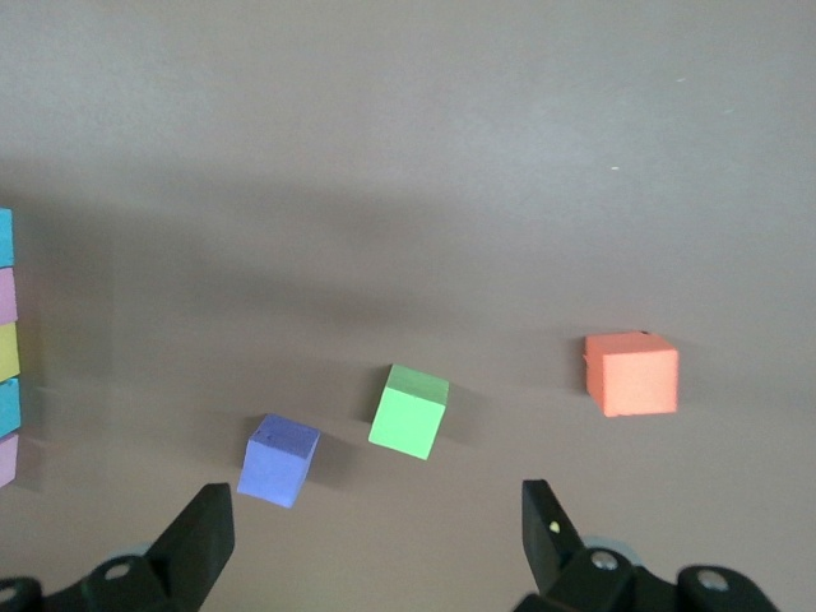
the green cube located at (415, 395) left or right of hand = right
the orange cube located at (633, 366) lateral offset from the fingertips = right: 205 millimetres
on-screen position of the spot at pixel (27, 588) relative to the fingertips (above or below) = below
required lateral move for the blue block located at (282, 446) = left
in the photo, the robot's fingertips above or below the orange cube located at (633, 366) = below
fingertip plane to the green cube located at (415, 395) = 284 millimetres
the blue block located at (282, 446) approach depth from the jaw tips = 310 millimetres
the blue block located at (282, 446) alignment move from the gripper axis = left: 112 millimetres / down: 113 millimetres
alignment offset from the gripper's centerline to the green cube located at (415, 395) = right: 17 millimetres / down: 54 millimetres
